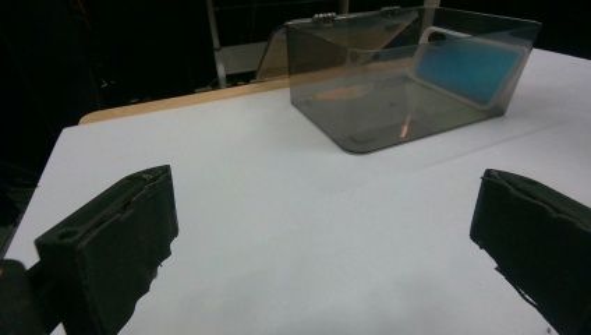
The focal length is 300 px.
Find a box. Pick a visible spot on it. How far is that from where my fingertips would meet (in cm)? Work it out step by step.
Where the fingertips would meet: pixel (321, 187), depth ≈ 11.4 cm
Box: pixel (404, 73), depth ≈ 26.2 cm
Ahead = object depth - fingertip depth = 26.2 - 11.4 = 14.8 cm
Right of the fingertips ≈ 8.5 cm
Down from the fingertips ≈ -8.9 cm
Total distance = sqrt(ahead^2 + right^2 + down^2) = sqrt(14.8^2 + 8.5^2 + (-8.9)^2) = 19.2 cm
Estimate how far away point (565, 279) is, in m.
0.066
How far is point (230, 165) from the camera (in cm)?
28.9
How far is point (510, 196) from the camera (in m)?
0.078
